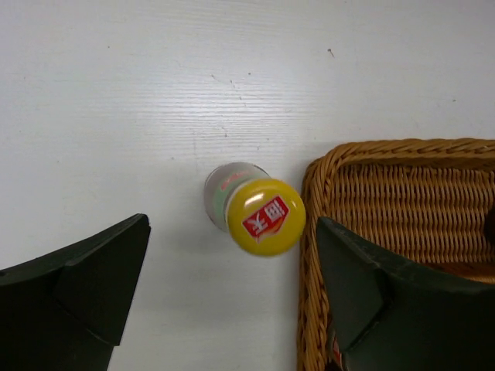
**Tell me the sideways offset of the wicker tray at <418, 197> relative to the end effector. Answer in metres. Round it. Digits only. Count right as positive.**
0.20

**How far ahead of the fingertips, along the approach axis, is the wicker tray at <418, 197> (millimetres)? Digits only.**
119

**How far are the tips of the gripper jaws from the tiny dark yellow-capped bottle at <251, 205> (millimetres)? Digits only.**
31

